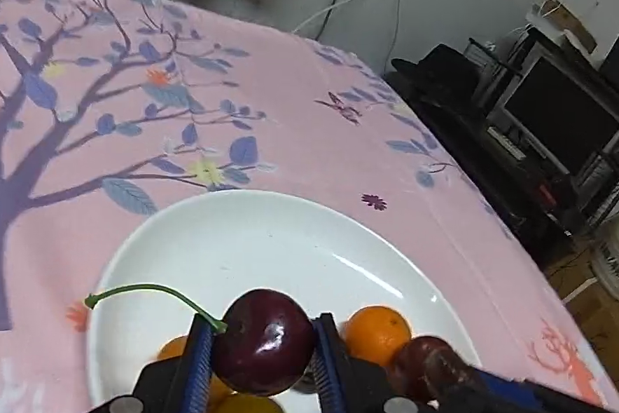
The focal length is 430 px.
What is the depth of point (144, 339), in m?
0.214
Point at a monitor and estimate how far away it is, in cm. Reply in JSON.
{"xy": [561, 119], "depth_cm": 121.2}
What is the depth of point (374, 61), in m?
1.319
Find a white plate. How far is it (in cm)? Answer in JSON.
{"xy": [223, 245], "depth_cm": 28.1}
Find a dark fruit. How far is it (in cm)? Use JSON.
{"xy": [261, 353], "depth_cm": 10.6}
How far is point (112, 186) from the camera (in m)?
0.300
